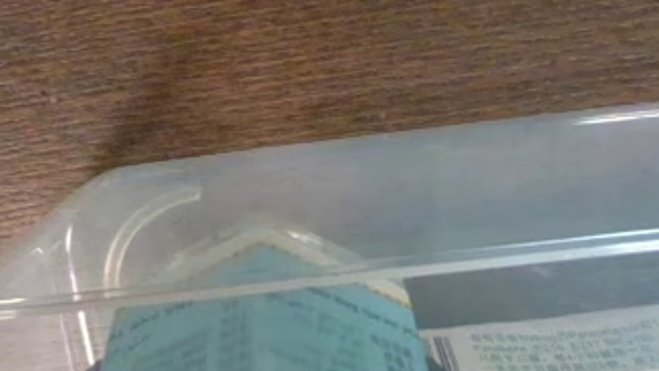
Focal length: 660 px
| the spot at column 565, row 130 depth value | 13.0 centimetres |
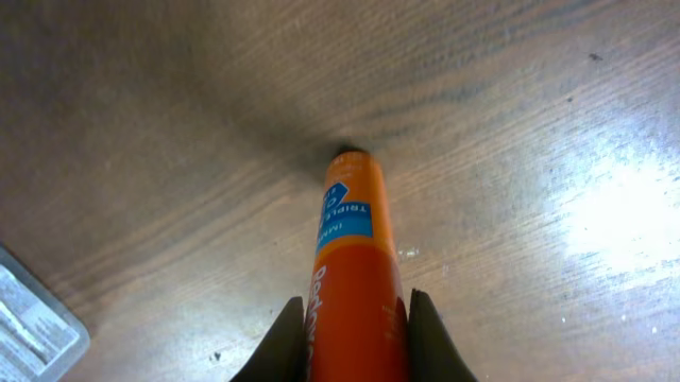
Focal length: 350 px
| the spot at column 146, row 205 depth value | 19.6 centimetres |
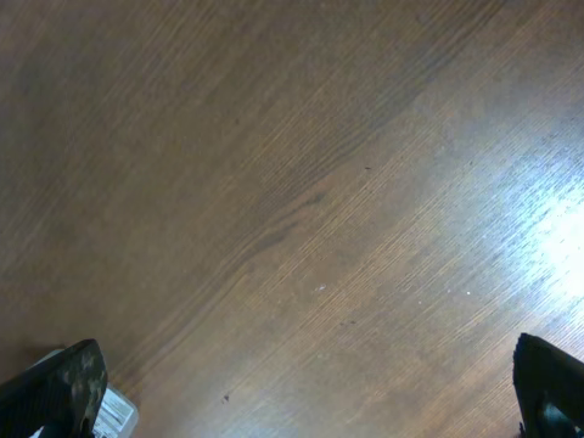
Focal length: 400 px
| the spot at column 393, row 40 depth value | 32.0 centimetres |
